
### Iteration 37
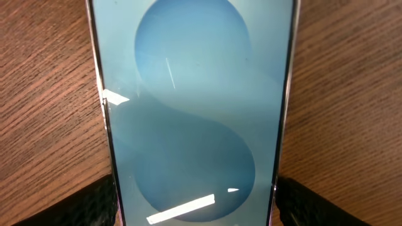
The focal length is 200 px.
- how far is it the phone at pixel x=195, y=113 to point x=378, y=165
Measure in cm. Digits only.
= 9.1
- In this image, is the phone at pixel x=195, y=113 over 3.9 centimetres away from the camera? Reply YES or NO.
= YES

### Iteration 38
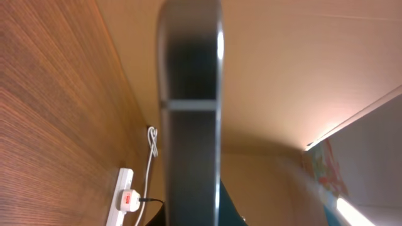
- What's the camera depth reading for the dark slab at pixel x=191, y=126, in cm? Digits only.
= 4.8
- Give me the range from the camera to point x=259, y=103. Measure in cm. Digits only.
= 63.5
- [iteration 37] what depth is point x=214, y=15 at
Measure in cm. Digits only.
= 7.2
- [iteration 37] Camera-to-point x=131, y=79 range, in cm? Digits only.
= 7.9
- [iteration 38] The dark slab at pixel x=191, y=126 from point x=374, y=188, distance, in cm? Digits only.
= 304.5
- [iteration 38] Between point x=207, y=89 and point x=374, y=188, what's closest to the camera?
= point x=207, y=89
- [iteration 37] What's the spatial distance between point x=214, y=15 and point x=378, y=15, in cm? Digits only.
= 6.2
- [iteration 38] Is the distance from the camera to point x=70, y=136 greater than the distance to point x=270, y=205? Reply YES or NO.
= NO
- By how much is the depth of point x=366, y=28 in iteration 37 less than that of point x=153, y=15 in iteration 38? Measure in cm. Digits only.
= 30.3
